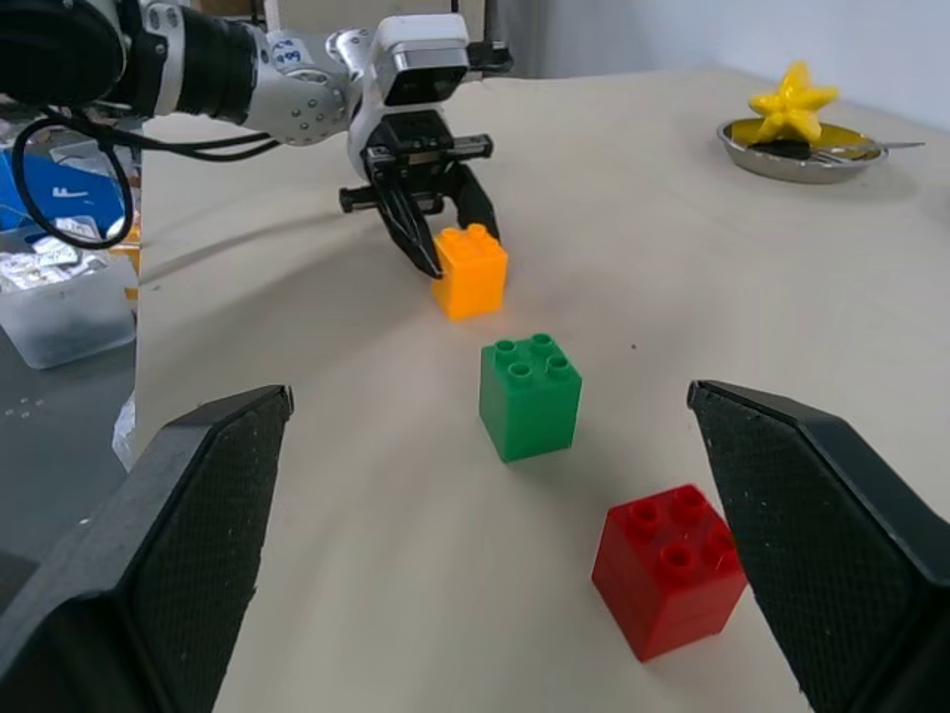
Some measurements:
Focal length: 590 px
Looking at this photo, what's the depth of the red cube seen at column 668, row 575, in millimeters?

Approx. 162 mm

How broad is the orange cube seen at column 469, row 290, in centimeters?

Approx. 3.4 cm

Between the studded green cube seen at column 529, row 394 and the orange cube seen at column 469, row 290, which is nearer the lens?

The studded green cube

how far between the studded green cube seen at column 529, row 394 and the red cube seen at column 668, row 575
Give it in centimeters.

Approx. 8.5 cm

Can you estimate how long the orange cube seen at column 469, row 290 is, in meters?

Approx. 0.051 m

